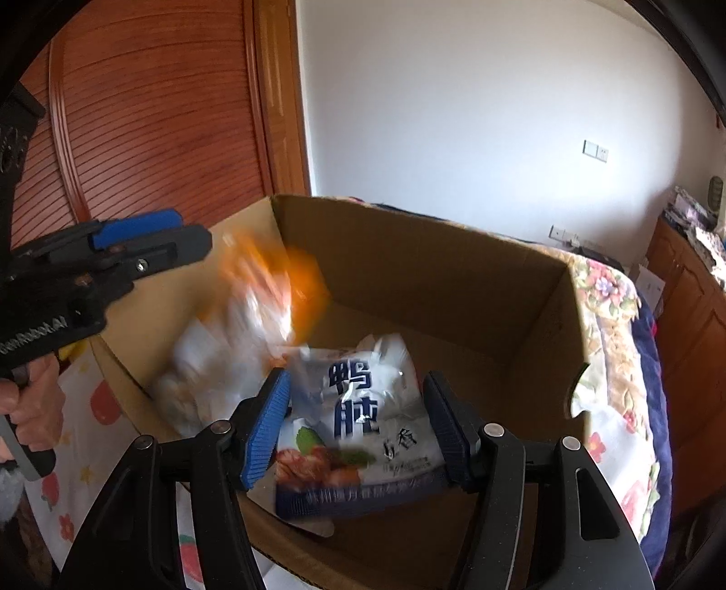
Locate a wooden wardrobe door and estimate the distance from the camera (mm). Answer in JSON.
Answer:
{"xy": [150, 118], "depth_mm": 490}

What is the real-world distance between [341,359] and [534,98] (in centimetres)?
175.4

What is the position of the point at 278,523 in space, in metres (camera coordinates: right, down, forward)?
(-0.055, 0.158, 0.146)

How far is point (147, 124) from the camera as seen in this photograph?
0.49 meters

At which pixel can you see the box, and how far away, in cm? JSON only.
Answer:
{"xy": [431, 272], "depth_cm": 24.5}

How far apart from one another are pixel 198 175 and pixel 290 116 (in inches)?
49.68

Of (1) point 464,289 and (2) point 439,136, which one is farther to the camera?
(2) point 439,136

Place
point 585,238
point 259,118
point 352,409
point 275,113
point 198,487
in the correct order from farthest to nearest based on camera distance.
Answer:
1. point 275,113
2. point 585,238
3. point 259,118
4. point 352,409
5. point 198,487

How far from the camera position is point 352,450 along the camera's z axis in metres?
0.09

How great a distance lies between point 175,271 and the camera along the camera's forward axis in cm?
21.0

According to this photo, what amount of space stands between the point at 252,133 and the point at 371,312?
919 millimetres

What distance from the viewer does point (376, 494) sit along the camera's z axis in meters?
0.08

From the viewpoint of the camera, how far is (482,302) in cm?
23.3

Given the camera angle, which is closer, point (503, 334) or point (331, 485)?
point (331, 485)

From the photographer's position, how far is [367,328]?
0.982 feet

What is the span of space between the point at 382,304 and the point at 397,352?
0.18 metres

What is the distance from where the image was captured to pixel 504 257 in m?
0.20

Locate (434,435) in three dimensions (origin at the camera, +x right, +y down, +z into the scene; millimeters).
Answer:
(30, 52, 96)

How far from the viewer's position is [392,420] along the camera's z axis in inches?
3.88
